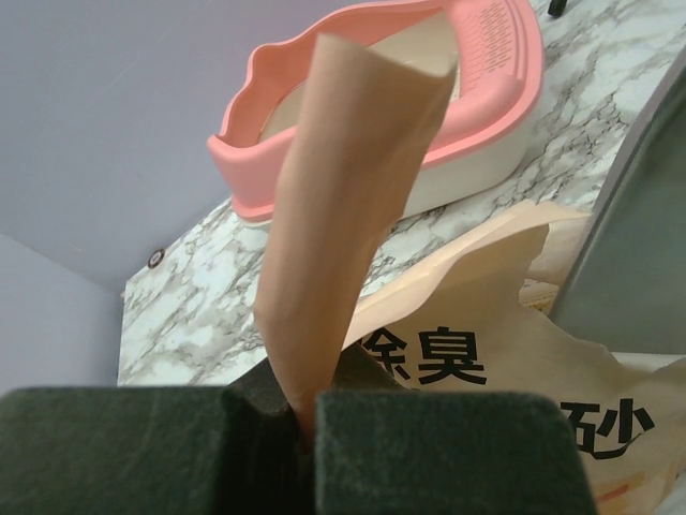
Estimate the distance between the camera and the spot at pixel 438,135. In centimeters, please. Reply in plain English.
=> Its depth is about 36.0 cm.
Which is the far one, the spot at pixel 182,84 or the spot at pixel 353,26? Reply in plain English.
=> The spot at pixel 182,84 is more distant.
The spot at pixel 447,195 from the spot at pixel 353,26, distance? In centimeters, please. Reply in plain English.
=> Roughly 27.4 cm in a straight line.
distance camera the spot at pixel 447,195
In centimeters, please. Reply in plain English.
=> Around 42.5 cm.
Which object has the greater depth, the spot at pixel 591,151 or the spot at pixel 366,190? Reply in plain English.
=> The spot at pixel 591,151 is the more distant one.
